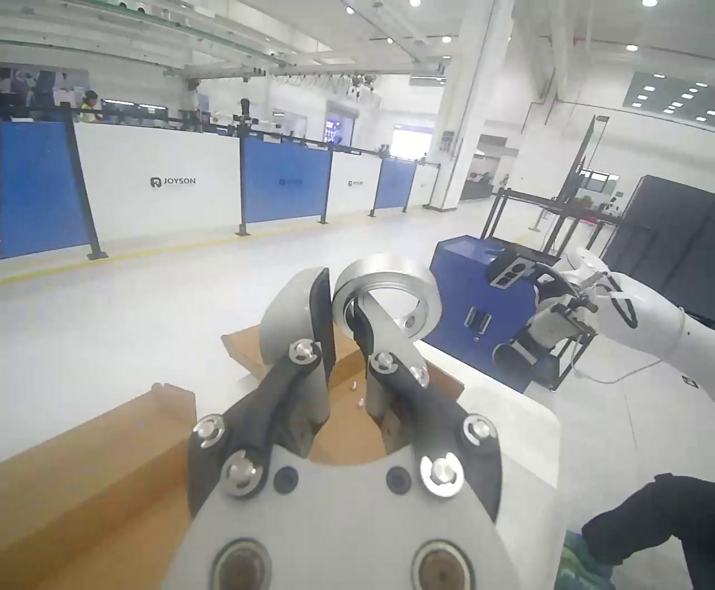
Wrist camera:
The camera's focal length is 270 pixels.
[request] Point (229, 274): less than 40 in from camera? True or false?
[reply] false
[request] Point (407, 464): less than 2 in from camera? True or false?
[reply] false
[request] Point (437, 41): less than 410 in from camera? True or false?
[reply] true
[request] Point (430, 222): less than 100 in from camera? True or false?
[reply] false
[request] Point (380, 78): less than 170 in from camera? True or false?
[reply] false
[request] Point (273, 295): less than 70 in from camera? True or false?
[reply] false
